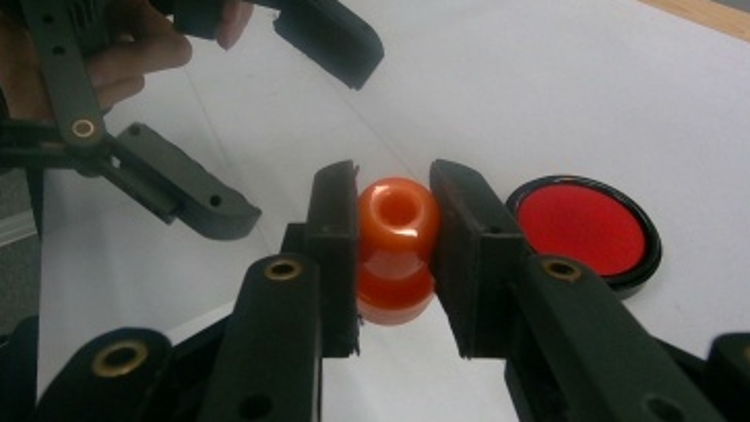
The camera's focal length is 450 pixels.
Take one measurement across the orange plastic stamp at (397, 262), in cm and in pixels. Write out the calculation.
Physical span ≈ 3.3 cm
Edge pixels: (396, 324), (400, 179)
Apparent span = √((400 − 396)² + (324 − 179)²) = 145 px
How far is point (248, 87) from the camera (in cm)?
34.1
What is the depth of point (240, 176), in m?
0.270
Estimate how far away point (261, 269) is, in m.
0.069
